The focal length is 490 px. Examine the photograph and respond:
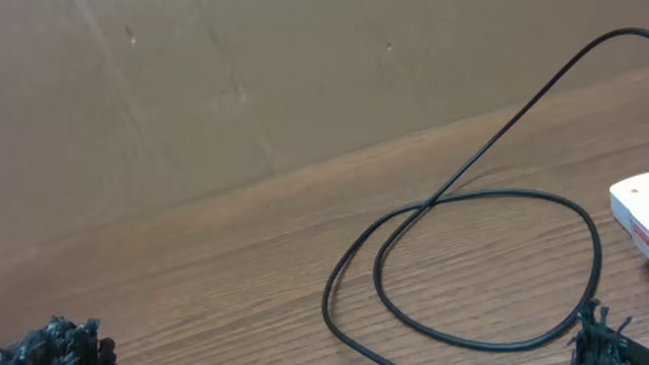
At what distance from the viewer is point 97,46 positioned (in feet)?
2.021

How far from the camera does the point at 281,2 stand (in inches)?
22.54

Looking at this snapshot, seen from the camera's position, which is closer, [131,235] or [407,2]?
[407,2]

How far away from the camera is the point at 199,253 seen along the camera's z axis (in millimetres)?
564

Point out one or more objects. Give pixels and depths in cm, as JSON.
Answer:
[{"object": "plain cardboard wall", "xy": [163, 35], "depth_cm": 60.3}]

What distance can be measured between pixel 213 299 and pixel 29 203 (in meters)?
0.425

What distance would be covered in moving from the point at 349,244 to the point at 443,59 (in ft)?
0.877

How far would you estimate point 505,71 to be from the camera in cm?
58.8

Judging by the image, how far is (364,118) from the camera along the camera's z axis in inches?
24.86

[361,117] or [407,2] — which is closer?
[407,2]

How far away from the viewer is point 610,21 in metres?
0.551

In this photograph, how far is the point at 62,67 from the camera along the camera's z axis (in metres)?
0.633

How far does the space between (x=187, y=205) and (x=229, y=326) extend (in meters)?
0.304

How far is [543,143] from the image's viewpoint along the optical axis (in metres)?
0.502

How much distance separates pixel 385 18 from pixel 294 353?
1.276 ft

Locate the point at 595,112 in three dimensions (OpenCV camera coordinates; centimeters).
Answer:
(29.0, -7.5, 51.5)

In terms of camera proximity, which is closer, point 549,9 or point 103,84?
point 549,9

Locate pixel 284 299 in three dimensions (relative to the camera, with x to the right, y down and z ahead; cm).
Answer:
(-3.5, 10.2, 43.5)
